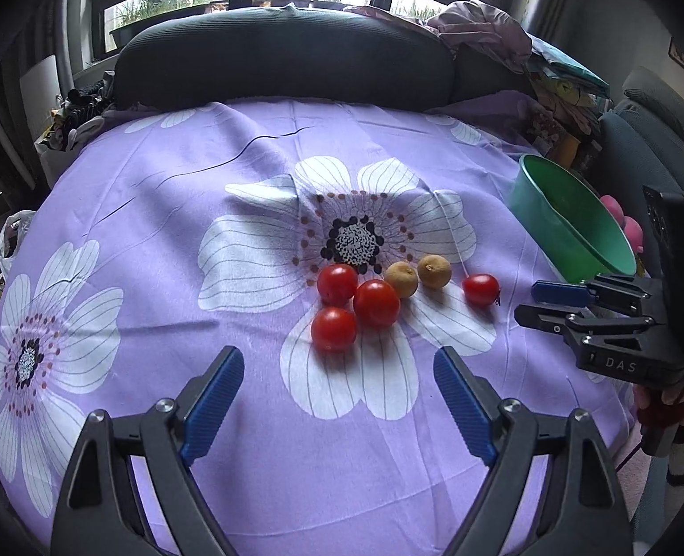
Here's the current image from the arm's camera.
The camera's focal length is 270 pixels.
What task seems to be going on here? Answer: Picking up small round produce with grippers.
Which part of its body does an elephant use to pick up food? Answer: An elephant uses its trunk to pick up food.
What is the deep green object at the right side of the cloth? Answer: It is a green plastic basin.
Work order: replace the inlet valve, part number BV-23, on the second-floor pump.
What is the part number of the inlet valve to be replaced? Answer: The inlet valve's part number is BV-23.
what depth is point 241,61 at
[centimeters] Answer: 35.9
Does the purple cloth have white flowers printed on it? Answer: Yes, it does.
